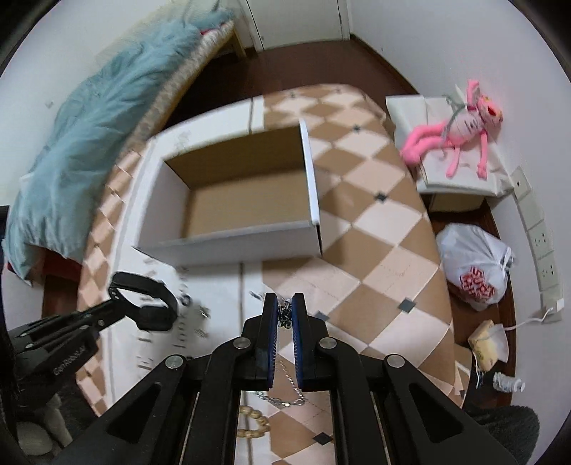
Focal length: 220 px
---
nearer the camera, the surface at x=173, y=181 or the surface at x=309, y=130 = the surface at x=173, y=181
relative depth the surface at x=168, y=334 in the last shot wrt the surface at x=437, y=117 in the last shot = -32.3 centimeters
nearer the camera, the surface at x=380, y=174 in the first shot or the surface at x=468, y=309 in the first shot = the surface at x=380, y=174 in the first shot
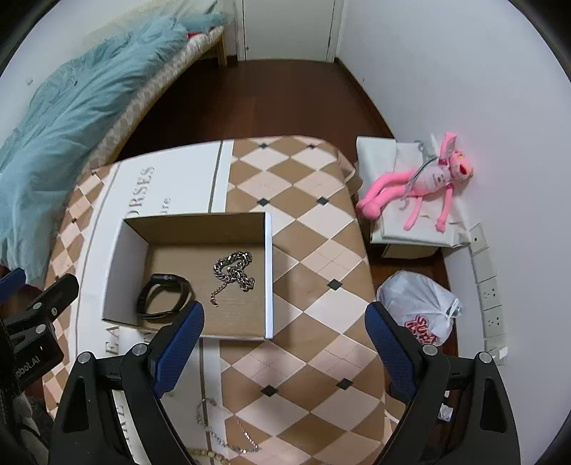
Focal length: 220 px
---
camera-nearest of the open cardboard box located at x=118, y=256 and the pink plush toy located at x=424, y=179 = the open cardboard box
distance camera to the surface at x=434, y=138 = 61.0 centimeters
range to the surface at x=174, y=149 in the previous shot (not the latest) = 34.1 centimeters
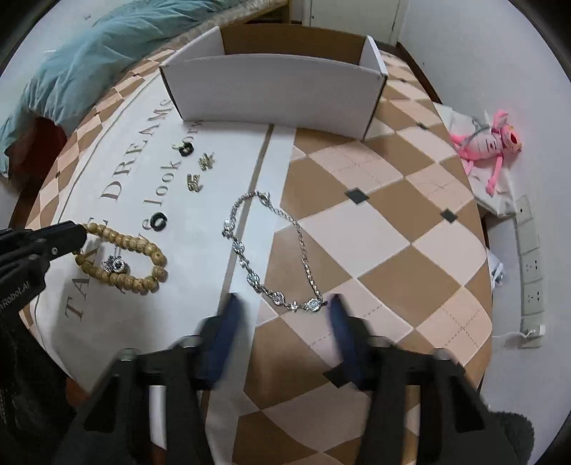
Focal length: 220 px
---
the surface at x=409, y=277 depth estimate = 12.5 centimeters
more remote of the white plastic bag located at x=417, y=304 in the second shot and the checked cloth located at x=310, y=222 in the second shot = the white plastic bag
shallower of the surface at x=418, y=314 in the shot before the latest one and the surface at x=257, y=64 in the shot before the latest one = the surface at x=418, y=314 in the shot before the latest one
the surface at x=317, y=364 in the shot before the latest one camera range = 21.2 centimeters
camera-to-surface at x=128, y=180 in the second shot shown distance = 31.5 centimeters
